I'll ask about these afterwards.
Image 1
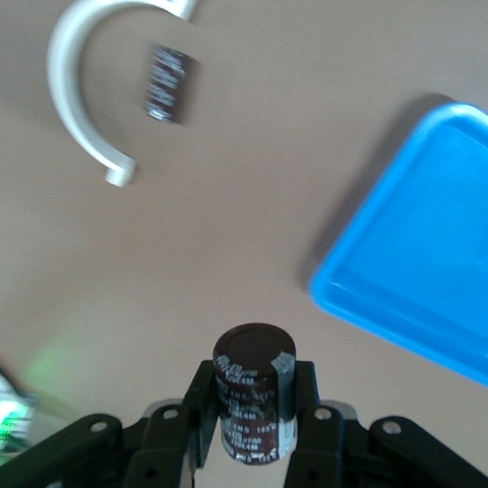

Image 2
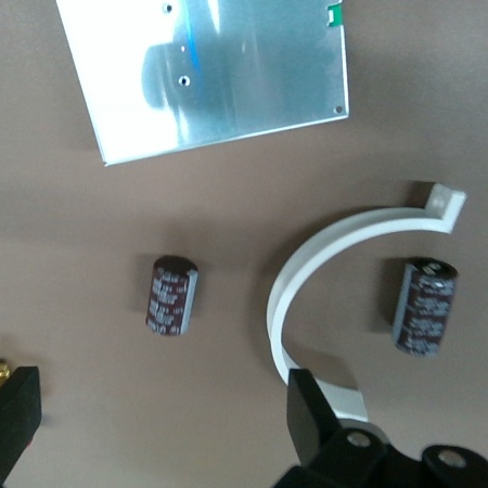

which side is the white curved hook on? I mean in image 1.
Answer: Left.
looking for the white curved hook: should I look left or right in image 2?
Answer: Right.
